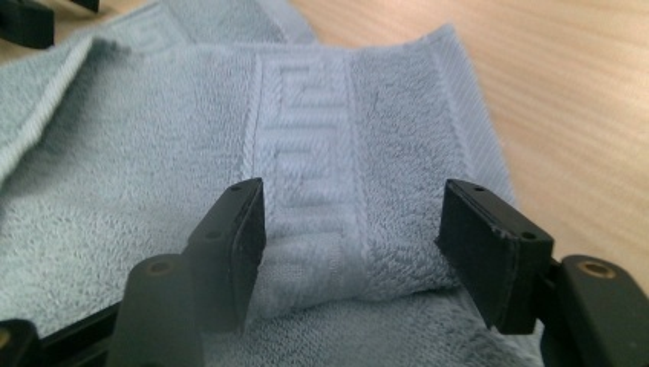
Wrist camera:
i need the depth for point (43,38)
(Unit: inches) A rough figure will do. 7 in
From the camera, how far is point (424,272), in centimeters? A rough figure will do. 9 cm
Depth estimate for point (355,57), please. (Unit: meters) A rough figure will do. 0.16 m
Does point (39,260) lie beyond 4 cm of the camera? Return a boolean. True
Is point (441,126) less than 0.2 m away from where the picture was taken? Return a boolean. True
